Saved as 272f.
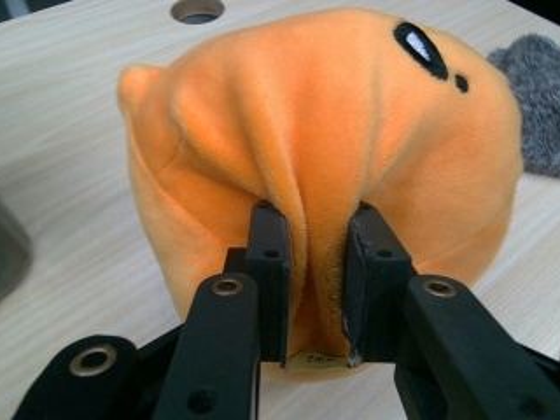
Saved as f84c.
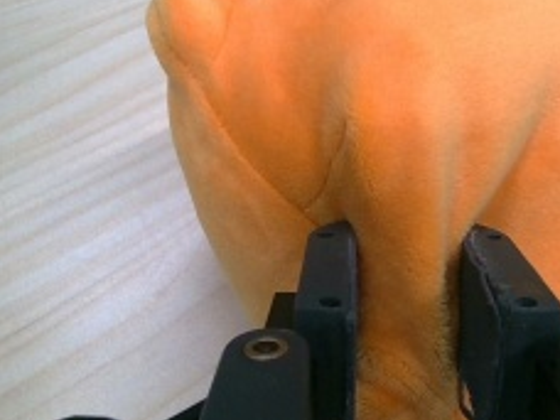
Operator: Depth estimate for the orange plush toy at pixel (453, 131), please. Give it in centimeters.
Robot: 9cm from the camera.
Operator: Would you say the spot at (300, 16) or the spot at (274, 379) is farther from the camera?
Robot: That would be the spot at (300, 16).
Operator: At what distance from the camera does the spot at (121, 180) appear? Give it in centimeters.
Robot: It's 19cm away.
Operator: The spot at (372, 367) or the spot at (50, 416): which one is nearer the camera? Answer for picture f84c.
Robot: That's the spot at (372, 367).
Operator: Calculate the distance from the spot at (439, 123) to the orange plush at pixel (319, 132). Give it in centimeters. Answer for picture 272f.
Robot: approx 3cm
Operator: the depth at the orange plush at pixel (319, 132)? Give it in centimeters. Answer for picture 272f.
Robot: I'd say 9cm.
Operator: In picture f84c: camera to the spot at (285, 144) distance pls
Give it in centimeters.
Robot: It's 10cm away.
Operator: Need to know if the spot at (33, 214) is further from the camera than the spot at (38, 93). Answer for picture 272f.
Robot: No.
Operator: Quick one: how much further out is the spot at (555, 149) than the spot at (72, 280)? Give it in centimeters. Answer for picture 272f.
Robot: The spot at (555, 149) is 4cm farther back.
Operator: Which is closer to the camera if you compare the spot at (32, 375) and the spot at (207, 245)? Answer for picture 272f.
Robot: The spot at (207, 245), it seems.
